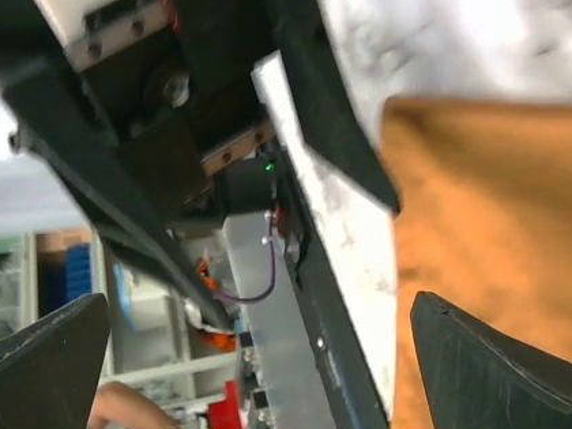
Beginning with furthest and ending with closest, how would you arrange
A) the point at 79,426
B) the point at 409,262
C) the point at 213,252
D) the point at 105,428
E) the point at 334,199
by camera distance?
the point at 213,252 > the point at 105,428 > the point at 334,199 > the point at 409,262 > the point at 79,426

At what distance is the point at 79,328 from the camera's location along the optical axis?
0.13 metres

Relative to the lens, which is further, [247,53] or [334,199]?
[334,199]

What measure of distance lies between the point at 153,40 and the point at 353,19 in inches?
6.25

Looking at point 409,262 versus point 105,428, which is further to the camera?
point 105,428

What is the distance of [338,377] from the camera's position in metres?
0.48

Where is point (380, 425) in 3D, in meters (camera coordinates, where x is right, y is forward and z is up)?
(0.073, 0.410, -0.164)

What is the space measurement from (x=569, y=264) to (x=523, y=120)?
0.178ft

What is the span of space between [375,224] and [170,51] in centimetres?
18.2

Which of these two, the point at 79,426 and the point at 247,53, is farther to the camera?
the point at 247,53

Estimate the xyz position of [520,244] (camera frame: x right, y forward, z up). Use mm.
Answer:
(93, 212, -12)

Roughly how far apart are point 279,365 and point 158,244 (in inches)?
23.55

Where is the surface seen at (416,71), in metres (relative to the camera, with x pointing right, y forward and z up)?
(0.067, 0.279, 0.074)

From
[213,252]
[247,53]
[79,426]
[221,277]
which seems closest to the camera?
[79,426]

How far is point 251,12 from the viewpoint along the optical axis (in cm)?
23.6

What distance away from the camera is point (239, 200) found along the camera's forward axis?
56.7cm

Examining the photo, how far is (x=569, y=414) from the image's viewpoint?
0.07 m

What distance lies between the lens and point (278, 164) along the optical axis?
1.881ft

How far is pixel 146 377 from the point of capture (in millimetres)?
2151

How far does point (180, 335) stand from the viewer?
2.27 meters

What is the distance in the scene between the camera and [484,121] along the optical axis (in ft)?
0.72

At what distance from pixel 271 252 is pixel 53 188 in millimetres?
283

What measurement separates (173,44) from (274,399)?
0.72 meters
